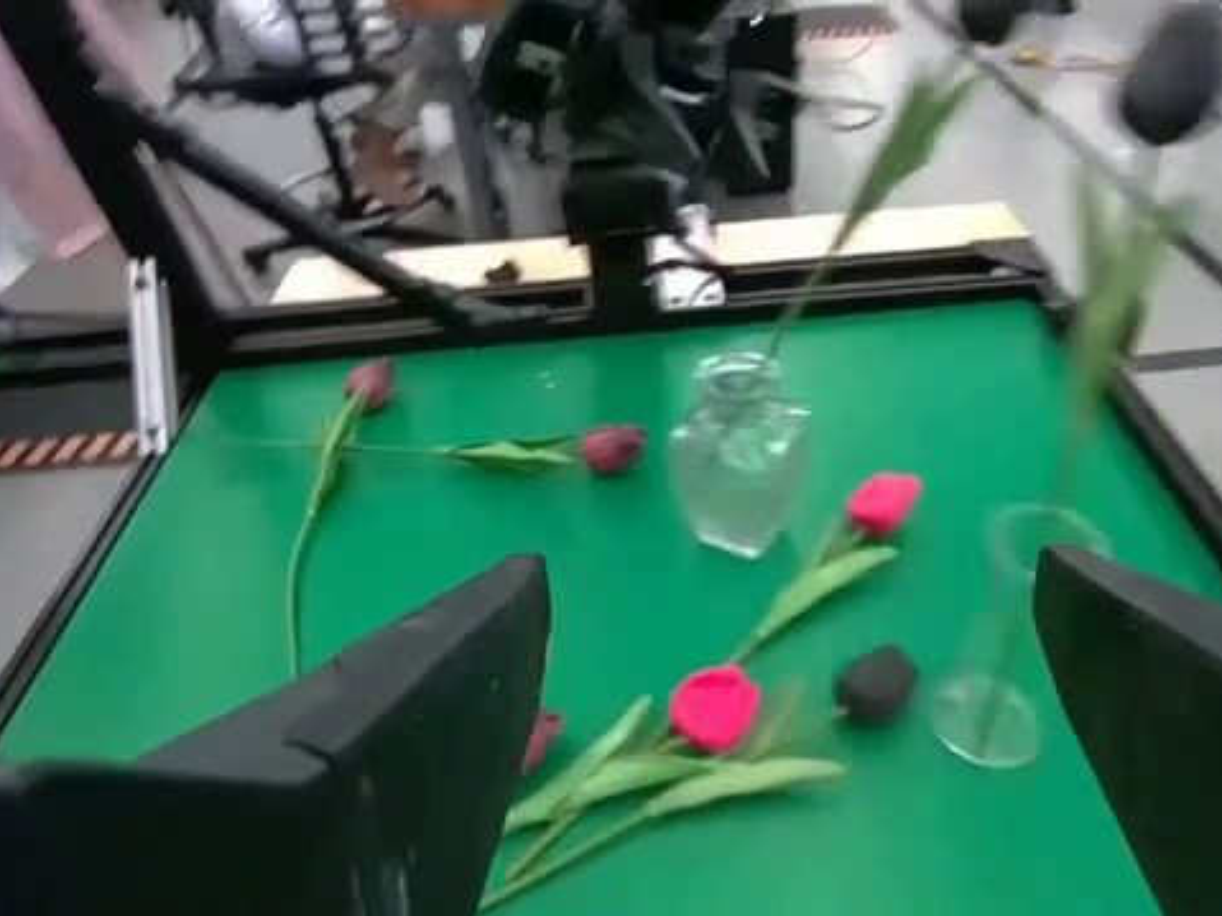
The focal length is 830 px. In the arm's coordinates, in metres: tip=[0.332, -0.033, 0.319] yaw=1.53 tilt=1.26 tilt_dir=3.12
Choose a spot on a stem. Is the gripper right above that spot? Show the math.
Stem: pixel (626, 827)
Where the gripper would land: below the image
Error right in the image ≈ -0.061 m
Error up in the image ≈ 0.128 m
Image right, in the arm's axes = (cos(yaw), sin(yaw)) = (cos(1.53), sin(1.53)) = (0.041, 0.999)
Image up, in the arm's axes = (-sin(yaw), cos(yaw)) = (-0.999, 0.041)
Move = error right × image right + error up × image up = -0.061 × (0.041, 0.999) + 0.128 × (-0.999, 0.041) = (-0.130, -0.056) m
Target = tip + move = (0.332, -0.033) + (-0.130, -0.056) = (0.202, -0.089) m
Length of the move = √((-0.130)² + (-0.056)²) = 0.142 m
Lined up (within 0.02 m)? 0.142 ≥ 0.02, so no
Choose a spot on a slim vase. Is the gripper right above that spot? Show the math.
Slim vase: pixel (741, 435)
Where the gripper would land: below the image
Error right in the image ≈ 0.000 m
Error up in the image ≈ 0.297 m
Image right, in the arm's axes = (cos(yaw), sin(yaw)) = (cos(1.53), sin(1.53)) = (0.041, 0.999)
Image up, in the arm's axes = (-sin(yaw), cos(yaw)) = (-0.999, 0.041)
Move = error right × image right + error up × image up = 0.000 × (0.041, 0.999) + 0.297 × (-0.999, 0.041) = (-0.297, 0.012) m
Target = tip + move = (0.332, -0.033) + (-0.297, 0.012) = (0.035, -0.021) m
Length of the move = √((-0.297)² + 0.012²) = 0.297 m
Lined up (within 0.02 m)? 0.297 ≥ 0.02, so no
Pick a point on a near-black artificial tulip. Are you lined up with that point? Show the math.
Near-black artificial tulip: pixel (1177, 75)
Where the gripper would land: below the image
Error right in the image ≈ 0.144 m
Error up in the image ≈ 0.216 m
Image right, in the arm's axes = (cos(yaw), sin(yaw)) = (cos(1.53), sin(1.53)) = (0.041, 0.999)
Image up, in the arm's axes = (-sin(yaw), cos(yaw)) = (-0.999, 0.041)
Move = error right × image right + error up × image up = 0.144 × (0.041, 0.999) + 0.216 × (-0.999, 0.041) = (-0.210, 0.153) m
Target = tip + move = (0.332, -0.033) + (-0.210, 0.153) = (0.122, 0.120) m
Length of the move = √((-0.210)² + 0.153²) = 0.260 m
Lined up (within 0.02 m)? 0.260 ≥ 0.02, so no
